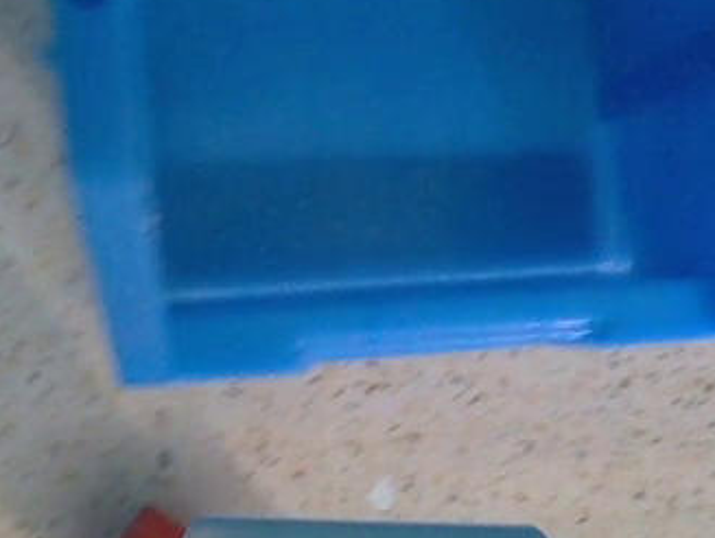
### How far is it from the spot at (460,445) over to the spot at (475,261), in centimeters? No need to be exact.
5

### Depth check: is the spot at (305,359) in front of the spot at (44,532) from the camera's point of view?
Yep.

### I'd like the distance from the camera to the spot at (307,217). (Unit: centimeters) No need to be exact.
24

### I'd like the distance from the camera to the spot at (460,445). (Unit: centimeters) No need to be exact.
25

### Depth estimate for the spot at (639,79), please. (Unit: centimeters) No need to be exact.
24

